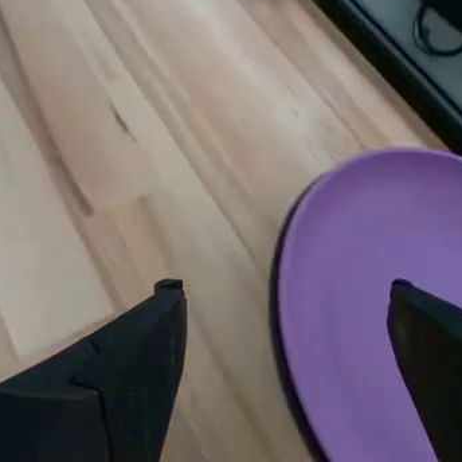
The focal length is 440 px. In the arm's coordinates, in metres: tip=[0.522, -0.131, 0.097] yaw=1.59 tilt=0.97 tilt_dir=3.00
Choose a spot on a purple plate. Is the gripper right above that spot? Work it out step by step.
Purple plate: pixel (411, 215)
Spot straight below the gripper: (221, 392)
Error right in the image: about 0.116 m
Error up in the image: about 0.113 m
Image right, in the arm's axes = (cos(yaw), sin(yaw)) = (cos(1.59), sin(1.59)) = (-0.019, 1.000)
Image up, in the arm's axes = (-sin(yaw), cos(yaw)) = (-1.000, -0.019)
Move = error right * image right + error up * image up = 0.116 * (-0.019, 1.000) + 0.113 * (-1.000, -0.019) = (-0.115, 0.114) m
Goal = tip + move = (0.522, -0.131) + (-0.115, 0.114) = (0.407, -0.017) m
Distance to move = sqrt((-0.115)^2 + 0.114^2) = 0.162 m
Lined up (within 0.02 m)? 0.162 >= 0.02, so no
